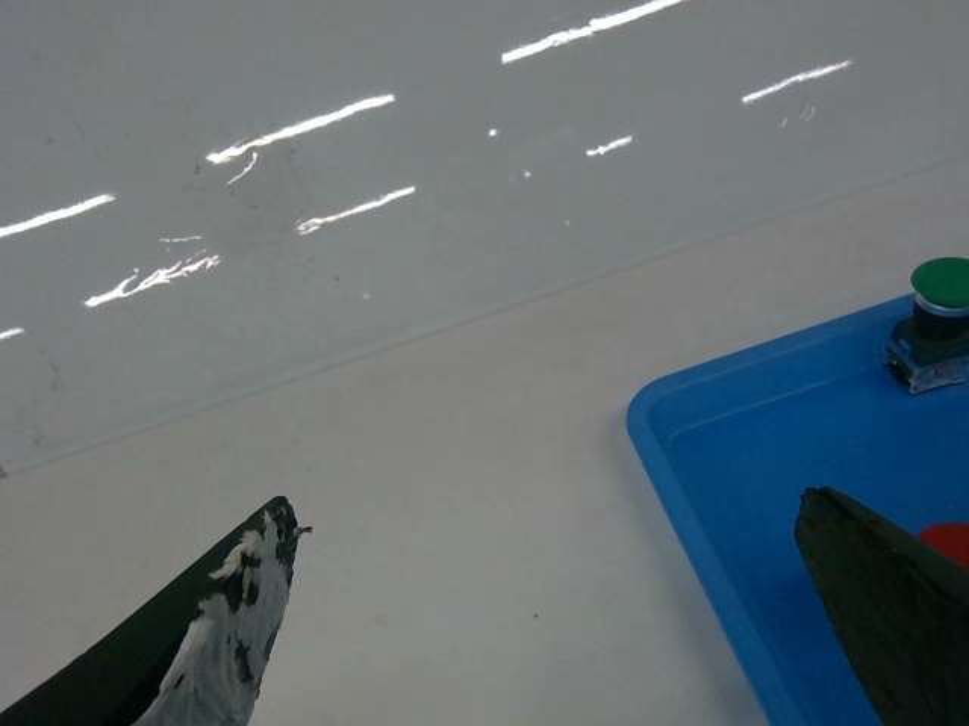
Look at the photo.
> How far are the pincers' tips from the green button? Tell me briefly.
approx 323 mm
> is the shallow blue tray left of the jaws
No
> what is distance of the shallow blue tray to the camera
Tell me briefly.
About 375 mm.
